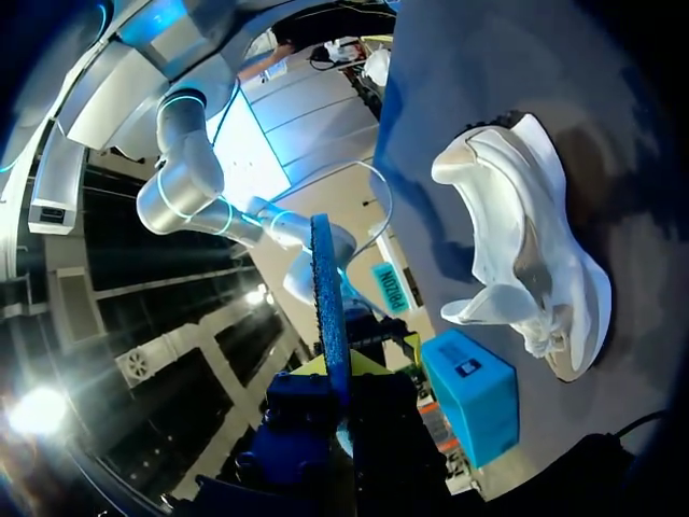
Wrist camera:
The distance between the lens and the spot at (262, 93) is 78.6 inches.
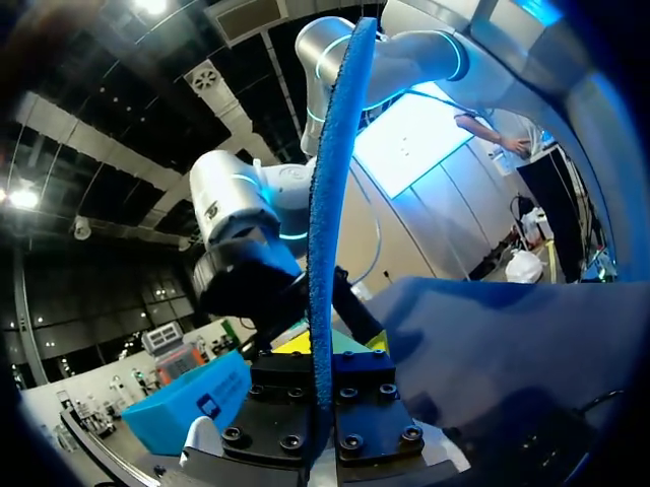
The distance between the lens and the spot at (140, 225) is 190.7 inches.
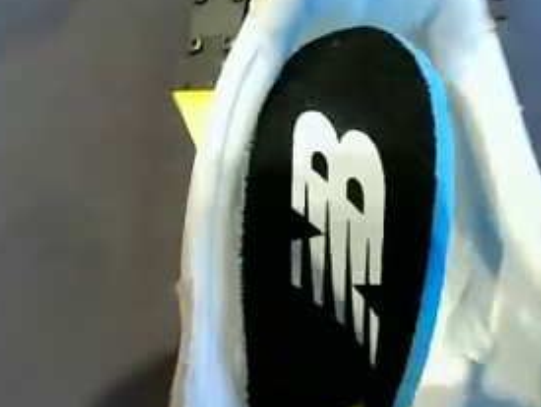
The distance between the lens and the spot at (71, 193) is 7.3 inches.
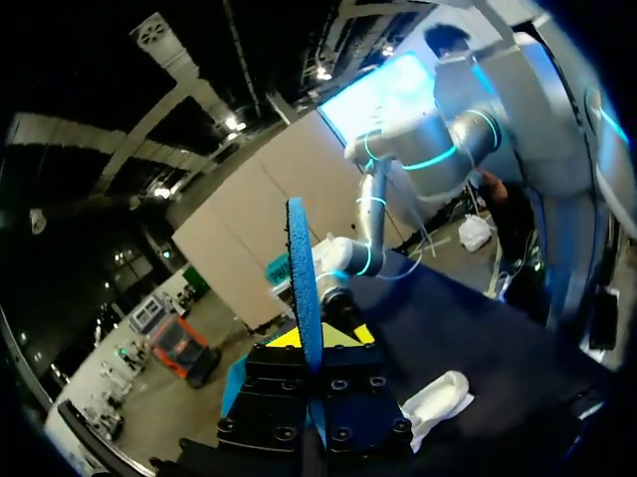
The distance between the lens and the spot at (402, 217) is 88.7 inches.
